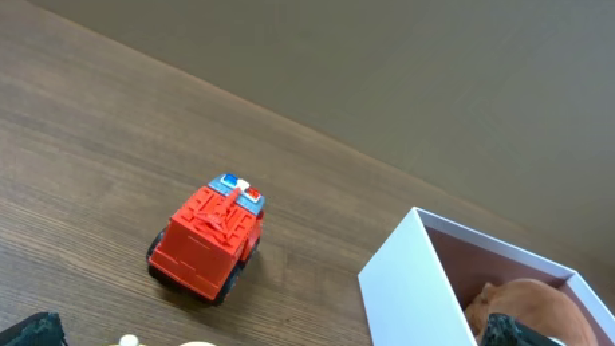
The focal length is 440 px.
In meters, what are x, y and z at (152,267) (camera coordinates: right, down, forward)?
(-0.112, 0.068, 0.305)

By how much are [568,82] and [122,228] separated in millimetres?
591

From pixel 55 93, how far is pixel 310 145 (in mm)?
313

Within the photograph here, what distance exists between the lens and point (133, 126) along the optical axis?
43.1 cm

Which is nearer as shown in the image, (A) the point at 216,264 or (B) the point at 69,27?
(A) the point at 216,264

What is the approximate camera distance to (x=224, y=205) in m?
0.288

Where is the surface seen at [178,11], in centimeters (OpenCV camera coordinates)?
(-16.6, -20.7, 55.0)

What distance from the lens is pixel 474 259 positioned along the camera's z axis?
1.336 ft

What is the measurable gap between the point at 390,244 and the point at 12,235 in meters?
0.286

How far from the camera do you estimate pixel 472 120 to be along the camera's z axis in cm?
63.5

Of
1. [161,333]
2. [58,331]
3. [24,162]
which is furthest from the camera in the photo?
[24,162]

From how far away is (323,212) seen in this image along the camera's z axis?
0.475 meters

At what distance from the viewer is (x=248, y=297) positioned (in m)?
0.328

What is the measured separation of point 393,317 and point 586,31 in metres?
0.470

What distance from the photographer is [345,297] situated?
38.2 centimetres

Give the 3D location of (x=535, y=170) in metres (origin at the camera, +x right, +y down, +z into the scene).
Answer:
(0.342, -0.003, 0.681)

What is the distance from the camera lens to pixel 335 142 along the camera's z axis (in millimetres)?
644

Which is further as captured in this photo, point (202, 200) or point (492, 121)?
point (492, 121)

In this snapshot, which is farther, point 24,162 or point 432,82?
point 432,82

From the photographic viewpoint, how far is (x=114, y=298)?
0.888 ft

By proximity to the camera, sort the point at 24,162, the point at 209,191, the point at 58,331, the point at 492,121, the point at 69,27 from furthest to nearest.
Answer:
the point at 492,121 > the point at 69,27 > the point at 24,162 > the point at 209,191 > the point at 58,331

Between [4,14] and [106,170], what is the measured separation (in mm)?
290

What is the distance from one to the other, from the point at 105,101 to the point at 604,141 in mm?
674
